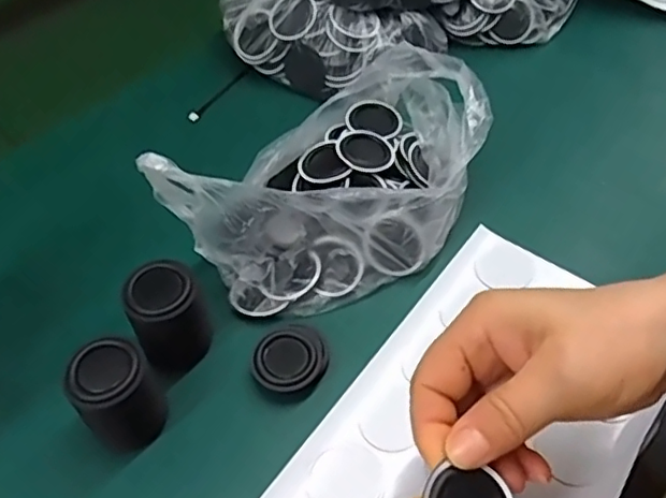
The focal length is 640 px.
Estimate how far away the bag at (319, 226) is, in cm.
39.5
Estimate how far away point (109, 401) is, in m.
0.31
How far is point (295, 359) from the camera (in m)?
0.35
